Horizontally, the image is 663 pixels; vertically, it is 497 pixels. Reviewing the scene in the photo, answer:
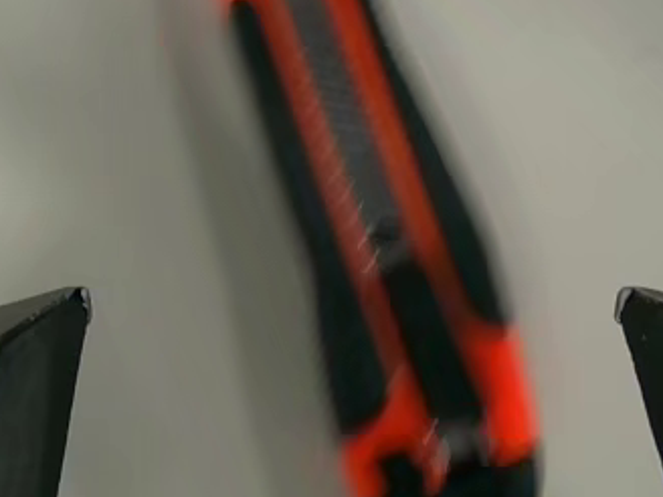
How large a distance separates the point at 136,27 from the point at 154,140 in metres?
0.02

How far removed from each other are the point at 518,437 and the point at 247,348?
0.05m

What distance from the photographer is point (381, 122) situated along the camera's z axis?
148 mm

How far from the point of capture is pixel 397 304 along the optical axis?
0.461 ft

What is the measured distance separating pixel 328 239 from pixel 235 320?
2.3 cm

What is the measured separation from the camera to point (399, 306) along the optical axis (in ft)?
0.46

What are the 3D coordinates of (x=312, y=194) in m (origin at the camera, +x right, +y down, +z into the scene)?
(-0.004, -0.010, 0.147)

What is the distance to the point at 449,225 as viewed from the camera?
0.14 m

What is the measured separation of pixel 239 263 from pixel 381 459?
0.146 feet

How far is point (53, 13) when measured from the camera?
156 millimetres

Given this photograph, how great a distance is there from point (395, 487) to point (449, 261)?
4.1 centimetres

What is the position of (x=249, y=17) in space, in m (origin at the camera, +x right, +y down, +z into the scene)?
(-0.016, -0.044, 0.153)

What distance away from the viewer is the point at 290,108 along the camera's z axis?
150 millimetres

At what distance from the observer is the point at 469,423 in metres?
0.14

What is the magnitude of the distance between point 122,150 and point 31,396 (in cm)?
8.0

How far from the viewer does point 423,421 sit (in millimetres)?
137

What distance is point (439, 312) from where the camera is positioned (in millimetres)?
140

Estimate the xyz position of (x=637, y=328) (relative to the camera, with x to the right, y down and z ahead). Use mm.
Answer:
(39, 10, 104)
